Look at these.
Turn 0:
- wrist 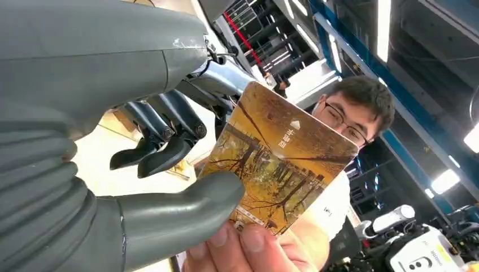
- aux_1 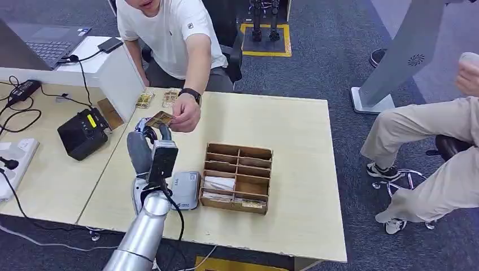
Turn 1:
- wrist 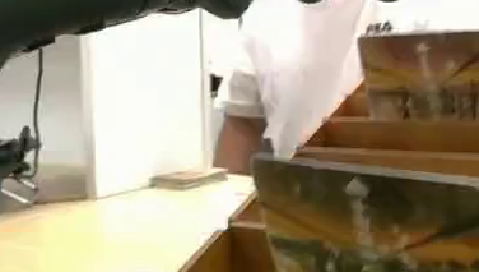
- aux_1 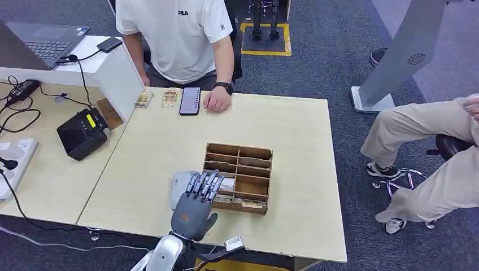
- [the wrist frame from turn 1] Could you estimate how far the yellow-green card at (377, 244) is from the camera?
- 11.7 centimeters.
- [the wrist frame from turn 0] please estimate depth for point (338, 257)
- 93.9 centimeters.
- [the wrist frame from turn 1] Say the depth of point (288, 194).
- 12.4 centimeters.
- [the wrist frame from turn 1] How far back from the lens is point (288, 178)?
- 12.2 centimeters.
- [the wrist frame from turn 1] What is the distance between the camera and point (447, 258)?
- 10.8 centimeters.
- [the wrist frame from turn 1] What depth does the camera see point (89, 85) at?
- 59.3 centimeters.
